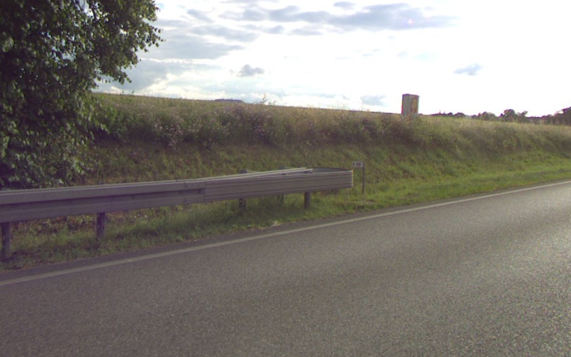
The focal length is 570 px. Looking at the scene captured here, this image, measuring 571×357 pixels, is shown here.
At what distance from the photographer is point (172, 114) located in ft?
43.9

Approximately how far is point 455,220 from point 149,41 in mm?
5948

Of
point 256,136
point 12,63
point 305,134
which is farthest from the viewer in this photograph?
point 305,134

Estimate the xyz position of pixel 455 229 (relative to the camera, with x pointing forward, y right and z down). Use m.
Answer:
(8.95, 2.39, 0.68)

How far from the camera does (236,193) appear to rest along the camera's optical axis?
870cm

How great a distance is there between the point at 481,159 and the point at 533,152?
19.0 ft

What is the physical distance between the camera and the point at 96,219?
30.8 feet

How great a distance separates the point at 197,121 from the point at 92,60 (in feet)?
13.9

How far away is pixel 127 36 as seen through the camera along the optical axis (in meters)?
10.4

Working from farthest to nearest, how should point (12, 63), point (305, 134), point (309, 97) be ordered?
point (309, 97) > point (305, 134) > point (12, 63)

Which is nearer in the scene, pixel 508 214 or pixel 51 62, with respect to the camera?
pixel 51 62

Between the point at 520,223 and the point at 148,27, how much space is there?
23.0 ft

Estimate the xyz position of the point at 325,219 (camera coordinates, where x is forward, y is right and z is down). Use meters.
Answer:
(9.19, 0.58, 0.60)

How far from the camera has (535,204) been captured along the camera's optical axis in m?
12.1

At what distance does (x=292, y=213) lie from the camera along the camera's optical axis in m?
9.79

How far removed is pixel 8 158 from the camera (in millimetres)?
8130

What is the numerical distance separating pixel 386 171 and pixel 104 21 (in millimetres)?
10435

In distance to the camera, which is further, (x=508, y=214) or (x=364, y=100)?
(x=364, y=100)

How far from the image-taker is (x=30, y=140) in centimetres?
857

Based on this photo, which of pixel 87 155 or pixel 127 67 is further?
pixel 127 67

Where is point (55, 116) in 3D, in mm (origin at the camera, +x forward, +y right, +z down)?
(9097, -3890, -982)

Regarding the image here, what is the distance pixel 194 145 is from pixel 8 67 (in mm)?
5956

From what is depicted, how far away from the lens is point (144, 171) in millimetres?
11664
